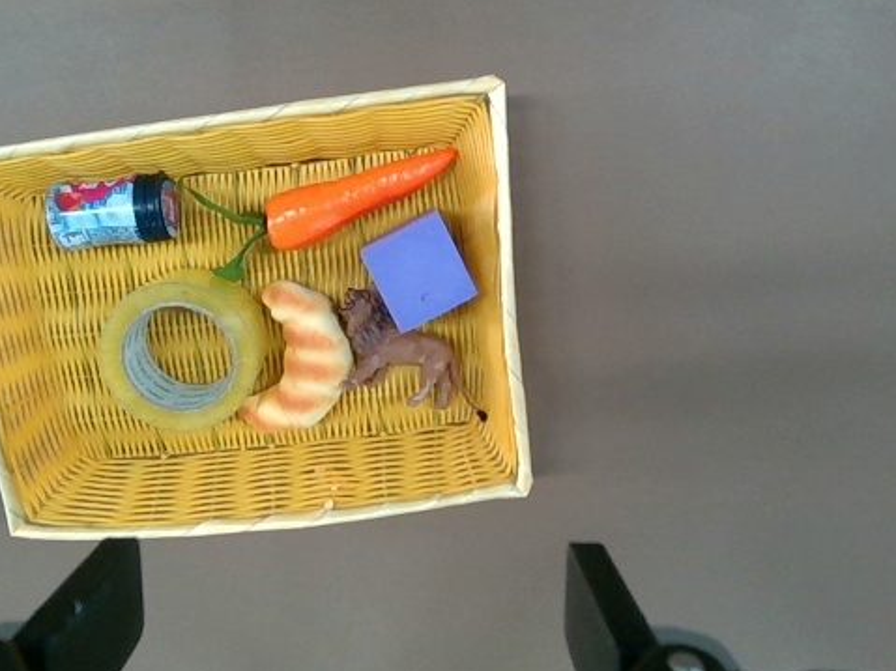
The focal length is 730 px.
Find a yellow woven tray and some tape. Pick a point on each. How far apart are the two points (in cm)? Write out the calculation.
Yellow woven tray: pixel (86, 471), depth ~ 57.4 cm
Tape: pixel (156, 397), depth ~ 52.6 cm
Offset across the image ~ 9.8 cm
Depth offset = 57.4 - 52.6 = 4.8 cm
Distance = sqrt(offset across the image**2 + depth offset**2) = sqrt(9.8**2 + 4.8**2) = 10.9 cm
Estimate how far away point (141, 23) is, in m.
0.51
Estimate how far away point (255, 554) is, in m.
0.60
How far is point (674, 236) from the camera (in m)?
0.54
